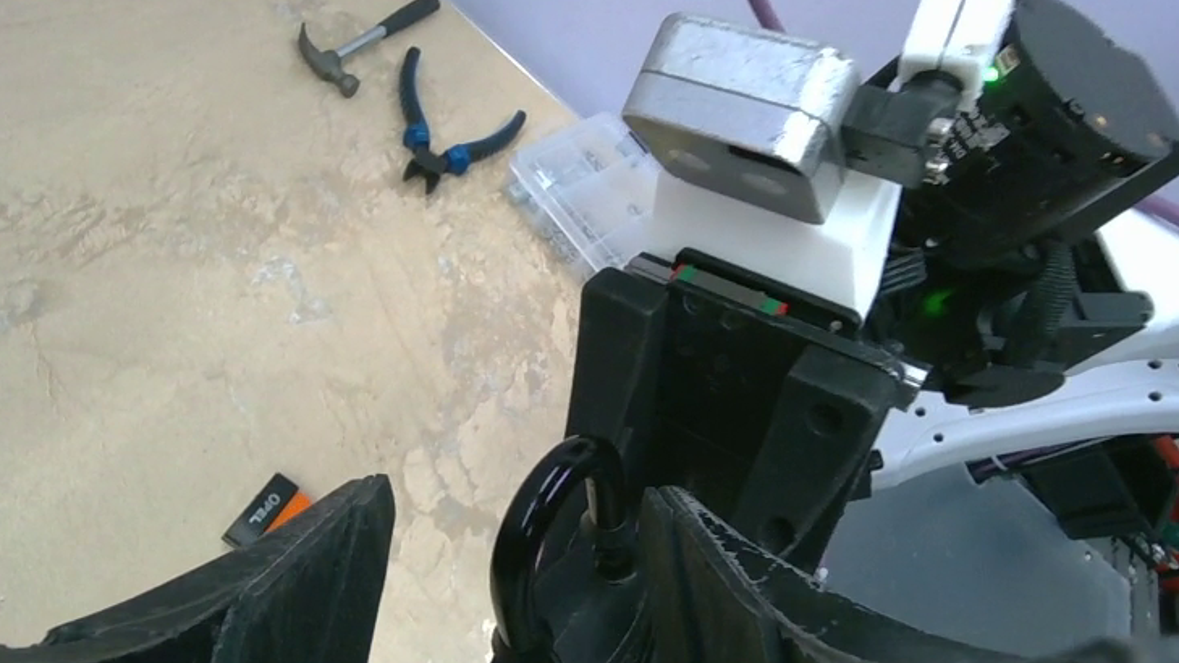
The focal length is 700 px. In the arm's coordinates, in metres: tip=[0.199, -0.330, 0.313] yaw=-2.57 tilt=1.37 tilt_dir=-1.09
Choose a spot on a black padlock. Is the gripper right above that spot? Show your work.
Black padlock: pixel (573, 631)
Going straight down, the gripper lands at: (515, 496)
Gap right in the image ~ 0.023 m
Gap up in the image ~ -0.024 m
Image right, in the arm's axes = (cos(yaw), sin(yaw)) = (cos(-2.57), sin(-2.57)) = (-0.841, -0.541)
Image up, in the arm's axes = (-sin(yaw), cos(yaw)) = (0.541, -0.841)
Move = gap right * image right + gap up * image up = 0.023 * (-0.841, -0.541) + (-0.024) * (0.541, -0.841) = (-0.032, 0.008) m
Target = tip + move = (0.199, -0.330) + (-0.032, 0.008) = (0.167, -0.322) m
Length of the move = sqrt((-0.032)**2 + 0.008**2) = 0.033 m
Lined up (within 0.02 m)? 0.033 >= 0.02, so no
